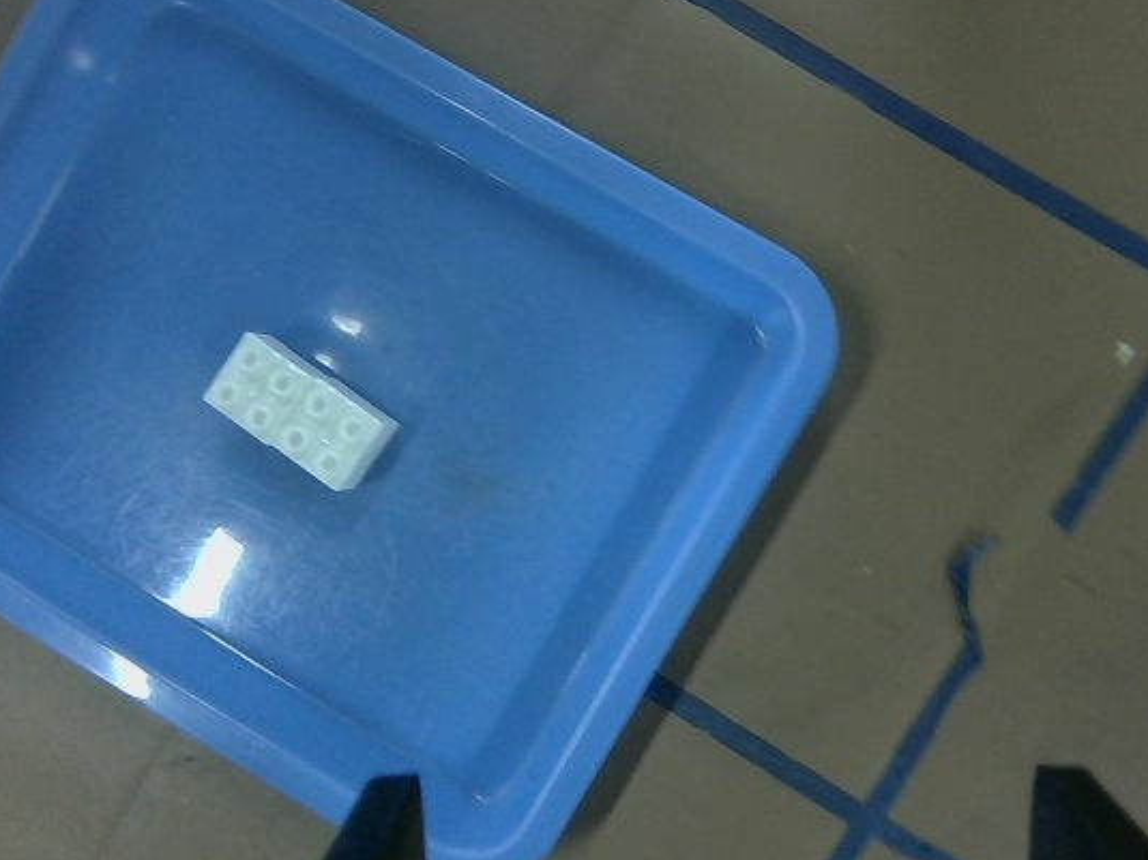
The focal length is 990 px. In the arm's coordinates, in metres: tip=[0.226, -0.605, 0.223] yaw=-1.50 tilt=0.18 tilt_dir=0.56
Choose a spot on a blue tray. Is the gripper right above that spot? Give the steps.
Blue tray: pixel (207, 155)
Going straight down, the gripper lands at: (733, 621)
Error right in the image ≈ -0.208 m
Error up in the image ≈ 0.191 m
Image right, in the arm's axes = (cos(yaw), sin(yaw)) = (cos(-1.50), sin(-1.50)) = (0.071, -0.997)
Image up, in the arm's axes = (-sin(yaw), cos(yaw)) = (0.997, 0.071)
Move = error right · image right + error up · image up = -0.208 · (0.071, -0.997) + 0.191 · (0.997, 0.071) = (0.176, 0.221) m
New position = tip + move = (0.226, -0.605) + (0.176, 0.221) = (0.402, -0.384) m
Distance to move = √(0.176² + 0.221²) = 0.283 m
Lined up (within 0.02 m)? 0.283 ≥ 0.02, so no
